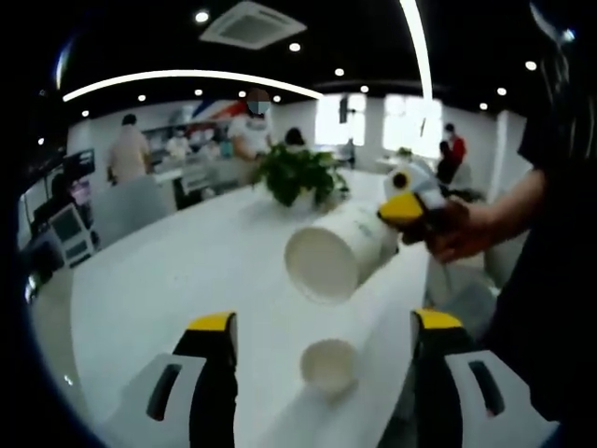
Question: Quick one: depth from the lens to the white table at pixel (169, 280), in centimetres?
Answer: 44.2 centimetres

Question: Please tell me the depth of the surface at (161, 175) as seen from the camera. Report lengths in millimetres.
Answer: 2185 millimetres

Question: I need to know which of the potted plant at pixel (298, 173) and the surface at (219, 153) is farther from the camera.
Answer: the surface at (219, 153)

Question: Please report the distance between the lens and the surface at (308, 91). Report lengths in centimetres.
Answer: 456.8 centimetres

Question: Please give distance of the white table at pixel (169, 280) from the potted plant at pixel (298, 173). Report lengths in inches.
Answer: 23.2 inches

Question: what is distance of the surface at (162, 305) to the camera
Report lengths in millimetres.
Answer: 357 millimetres

